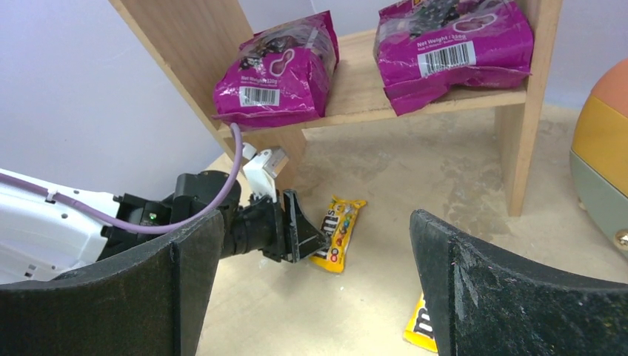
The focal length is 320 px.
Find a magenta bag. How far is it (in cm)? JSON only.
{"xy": [452, 42], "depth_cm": 28.2}
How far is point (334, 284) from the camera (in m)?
0.473
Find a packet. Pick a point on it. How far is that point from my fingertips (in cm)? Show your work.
Where the fingertips would meet: at (316, 216), depth ~ 15.0 cm
Packet: at (341, 216), depth ~ 51.1 cm
Ahead = object depth - fingertip depth = 51.1 - 15.0 = 36.1 cm
Right of the fingertips ~ 3.5 cm
Down from the fingertips ~ 3.8 cm
Straight-line distance = sqrt(ahead**2 + right**2 + down**2) = sqrt(36.1**2 + 3.5**2 + 3.8**2) = 36.5 cm
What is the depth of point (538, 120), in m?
0.319
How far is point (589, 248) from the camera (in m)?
0.389
